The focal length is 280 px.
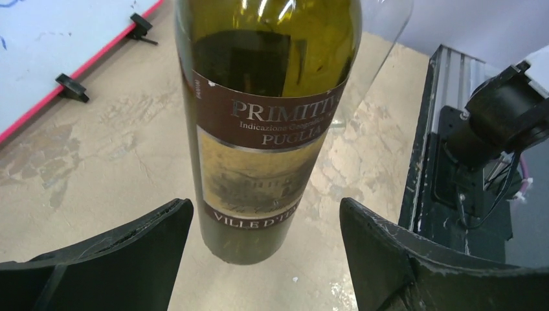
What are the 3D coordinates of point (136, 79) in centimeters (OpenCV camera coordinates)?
(-21.3, -11.8, 41.4)

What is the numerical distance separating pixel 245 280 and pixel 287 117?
0.776 ft

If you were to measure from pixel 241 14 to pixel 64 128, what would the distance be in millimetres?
369

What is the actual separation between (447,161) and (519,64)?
156mm

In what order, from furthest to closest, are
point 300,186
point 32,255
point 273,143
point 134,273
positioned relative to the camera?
1. point 32,255
2. point 300,186
3. point 273,143
4. point 134,273

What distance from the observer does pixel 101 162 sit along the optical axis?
0.335 meters

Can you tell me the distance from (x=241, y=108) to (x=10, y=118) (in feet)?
1.182

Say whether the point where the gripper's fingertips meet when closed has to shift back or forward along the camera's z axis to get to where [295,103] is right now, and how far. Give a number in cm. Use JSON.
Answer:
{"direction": "back", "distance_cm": 4.3}

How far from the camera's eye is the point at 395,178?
0.394 metres

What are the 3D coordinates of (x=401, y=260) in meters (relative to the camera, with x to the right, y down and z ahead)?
(0.034, 0.028, 0.077)

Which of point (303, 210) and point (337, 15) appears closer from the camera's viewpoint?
point (337, 15)

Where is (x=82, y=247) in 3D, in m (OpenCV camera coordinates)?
(-0.058, 0.026, 0.082)

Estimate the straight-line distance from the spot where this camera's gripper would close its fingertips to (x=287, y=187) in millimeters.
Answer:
16

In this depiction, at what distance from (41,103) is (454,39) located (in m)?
0.714

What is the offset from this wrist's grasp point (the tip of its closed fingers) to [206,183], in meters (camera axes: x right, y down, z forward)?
(-0.031, -0.012, 0.000)

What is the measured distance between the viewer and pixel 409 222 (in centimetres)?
36.0

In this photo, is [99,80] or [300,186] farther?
[99,80]

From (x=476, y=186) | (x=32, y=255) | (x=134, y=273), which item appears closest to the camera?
(x=134, y=273)

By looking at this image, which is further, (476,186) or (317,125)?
(476,186)

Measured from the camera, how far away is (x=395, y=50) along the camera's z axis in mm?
570

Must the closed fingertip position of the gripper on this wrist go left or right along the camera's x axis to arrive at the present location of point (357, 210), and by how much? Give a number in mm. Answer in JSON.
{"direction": "right", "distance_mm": 42}

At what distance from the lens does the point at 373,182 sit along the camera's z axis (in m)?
0.386

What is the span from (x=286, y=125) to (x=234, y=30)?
3.9 cm

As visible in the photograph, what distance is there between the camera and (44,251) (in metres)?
0.275

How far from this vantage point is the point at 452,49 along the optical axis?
1.924 feet

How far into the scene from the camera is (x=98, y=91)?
389mm

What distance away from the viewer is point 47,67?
1.121 feet
